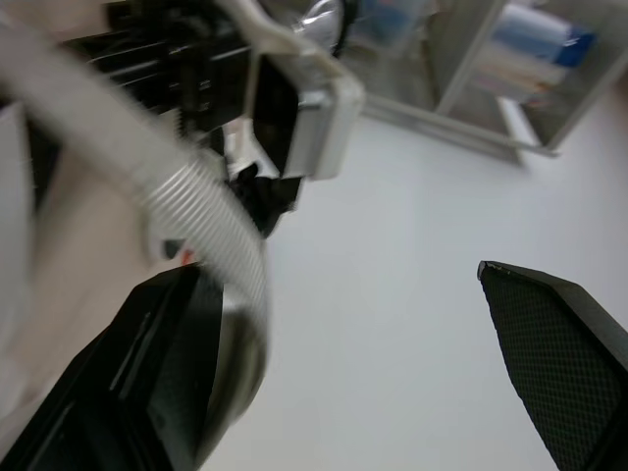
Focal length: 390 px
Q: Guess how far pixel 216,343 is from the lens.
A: About 8.0 cm
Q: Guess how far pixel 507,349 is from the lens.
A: About 8.8 cm
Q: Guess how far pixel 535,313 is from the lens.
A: About 7.8 cm
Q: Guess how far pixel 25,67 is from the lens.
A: About 8.8 cm
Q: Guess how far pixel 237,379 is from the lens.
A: About 8.6 cm
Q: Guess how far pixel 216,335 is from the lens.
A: About 8.1 cm
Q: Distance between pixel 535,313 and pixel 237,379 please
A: About 6.5 cm
